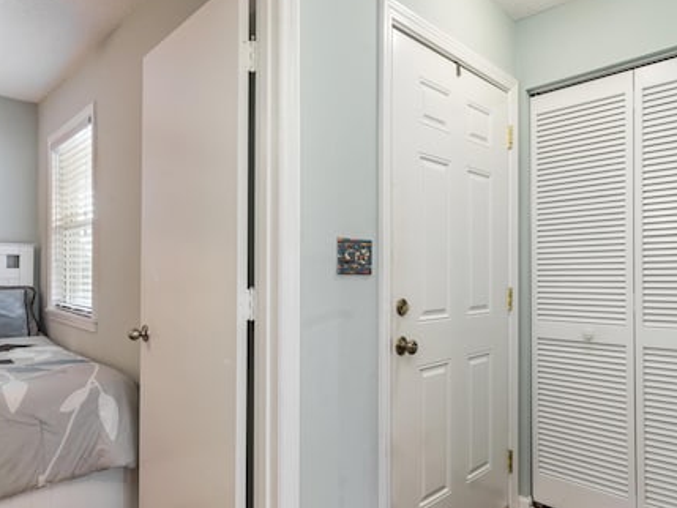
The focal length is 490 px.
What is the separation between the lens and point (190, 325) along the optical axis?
1720mm

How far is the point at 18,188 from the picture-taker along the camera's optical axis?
4039 mm

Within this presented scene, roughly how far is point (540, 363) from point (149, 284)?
189 centimetres

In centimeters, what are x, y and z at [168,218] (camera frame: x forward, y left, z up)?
(189, 66, 14)

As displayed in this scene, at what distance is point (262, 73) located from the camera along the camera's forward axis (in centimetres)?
147

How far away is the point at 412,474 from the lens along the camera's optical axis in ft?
6.07

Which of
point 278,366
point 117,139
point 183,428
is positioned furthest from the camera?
point 117,139

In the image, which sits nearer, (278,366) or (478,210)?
(278,366)

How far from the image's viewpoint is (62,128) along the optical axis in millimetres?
3532

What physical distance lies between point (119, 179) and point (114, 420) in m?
1.27

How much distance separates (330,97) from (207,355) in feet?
3.08

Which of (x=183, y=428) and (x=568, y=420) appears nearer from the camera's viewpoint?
(x=183, y=428)

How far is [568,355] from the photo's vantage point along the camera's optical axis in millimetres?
2351

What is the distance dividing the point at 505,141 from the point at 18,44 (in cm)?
295

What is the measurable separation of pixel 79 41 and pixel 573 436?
3.51 m

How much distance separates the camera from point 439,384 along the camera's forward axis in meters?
2.01

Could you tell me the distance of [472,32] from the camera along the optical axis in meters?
2.22

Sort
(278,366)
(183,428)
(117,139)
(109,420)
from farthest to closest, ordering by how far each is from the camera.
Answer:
(117,139) > (109,420) > (183,428) > (278,366)

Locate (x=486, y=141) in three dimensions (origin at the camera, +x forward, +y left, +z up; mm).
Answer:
(2314, -698, 530)

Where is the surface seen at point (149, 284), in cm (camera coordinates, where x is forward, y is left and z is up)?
(200, 78, -13)

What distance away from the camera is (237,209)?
1.50 meters

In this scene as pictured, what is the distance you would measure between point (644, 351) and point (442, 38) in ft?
5.23

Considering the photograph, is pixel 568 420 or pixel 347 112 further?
pixel 568 420
